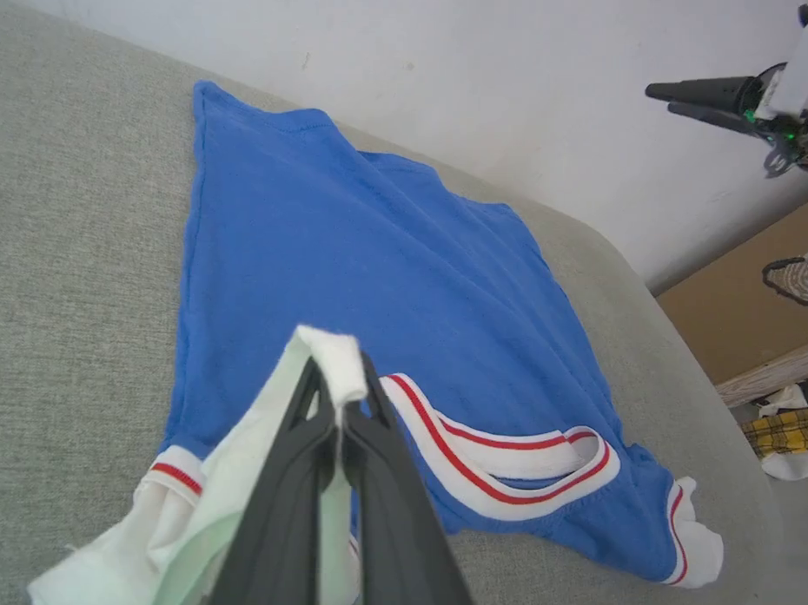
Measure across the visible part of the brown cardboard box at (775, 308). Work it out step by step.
Real size ≈ 23.2 cm
Edge pixels: (737, 247), (800, 347)
Apparent size = √((800 - 737)² + (347 - 247)²) = 118 px
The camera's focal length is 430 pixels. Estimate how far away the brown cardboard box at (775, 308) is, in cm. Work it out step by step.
Depth = focal length × real size / apparent size = 430 × 23.2 / 118 = 84.5 cm
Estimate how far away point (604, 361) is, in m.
0.402
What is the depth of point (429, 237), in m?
0.340
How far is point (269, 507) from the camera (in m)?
0.065
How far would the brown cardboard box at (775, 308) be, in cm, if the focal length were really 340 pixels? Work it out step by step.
Depth = focal length × real size / apparent size = 340 × 23.2 / 118 = 66.8 cm
